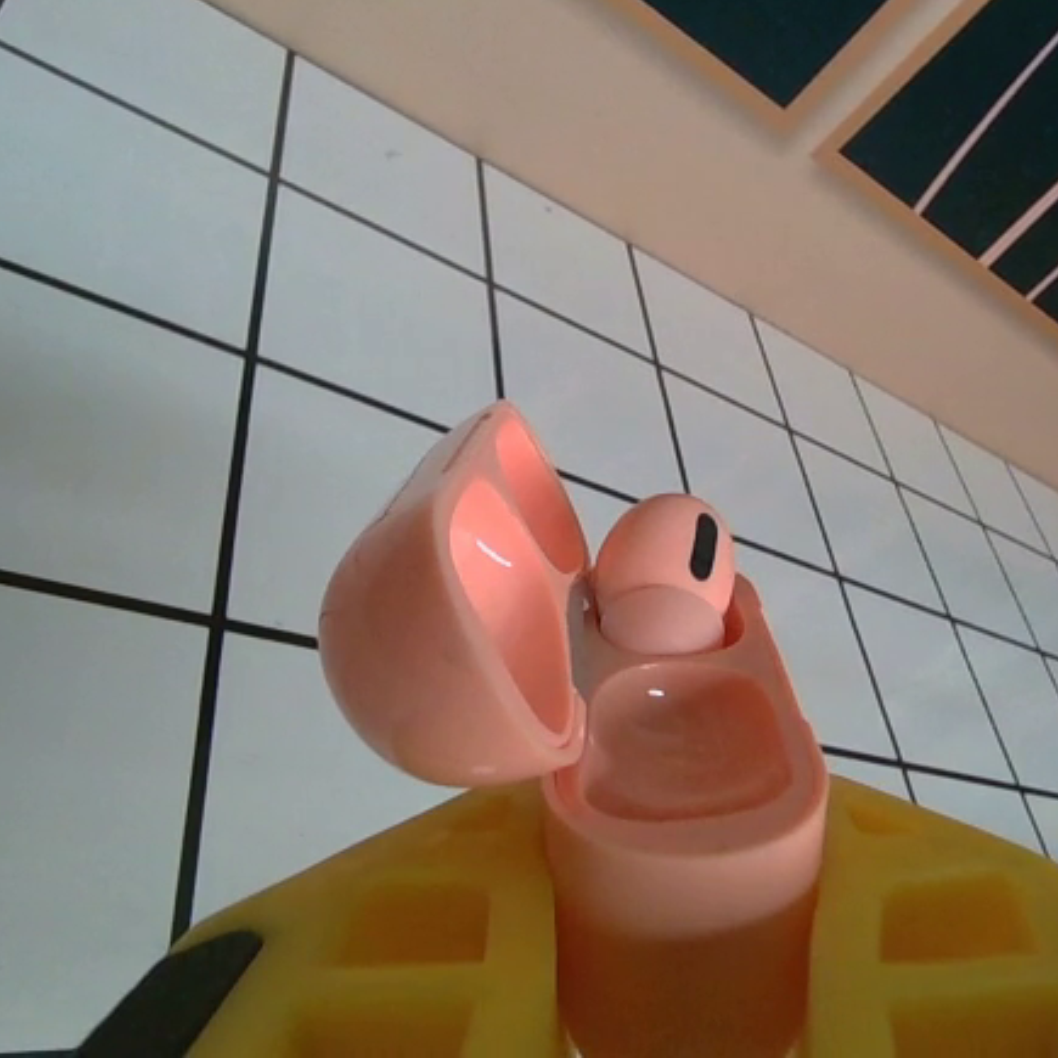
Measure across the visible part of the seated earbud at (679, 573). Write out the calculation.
Real size ~ 1.4 cm
Endpoints: (594, 573), (733, 573)
Size in the image = 733 - 594 = 139 px
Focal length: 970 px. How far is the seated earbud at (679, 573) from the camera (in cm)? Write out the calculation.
Depth = focal length * real size / size in the image = 970 * 1.4 / 139 = 9.8 cm
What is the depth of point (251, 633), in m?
0.258
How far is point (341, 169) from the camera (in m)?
0.408
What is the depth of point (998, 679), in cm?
54.3
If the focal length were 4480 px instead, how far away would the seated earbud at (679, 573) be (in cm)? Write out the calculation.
Depth = focal length * real size / size in the image = 4480 * 1.4 / 139 = 45.1 cm
